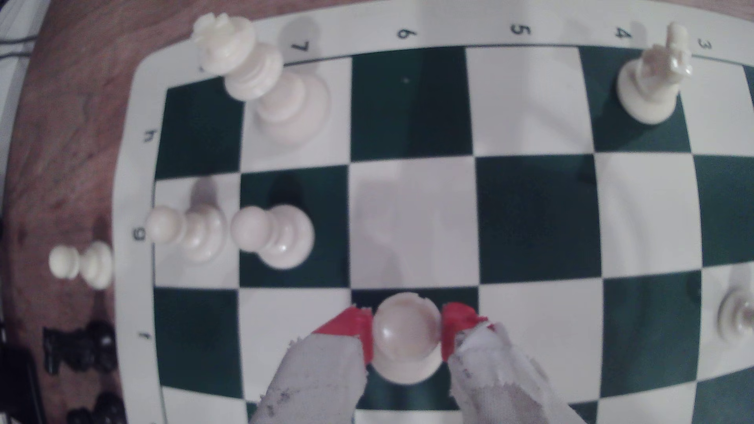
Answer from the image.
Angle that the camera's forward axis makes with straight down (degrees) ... 14°
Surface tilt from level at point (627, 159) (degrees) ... 0°
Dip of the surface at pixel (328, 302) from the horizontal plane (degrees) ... 0°
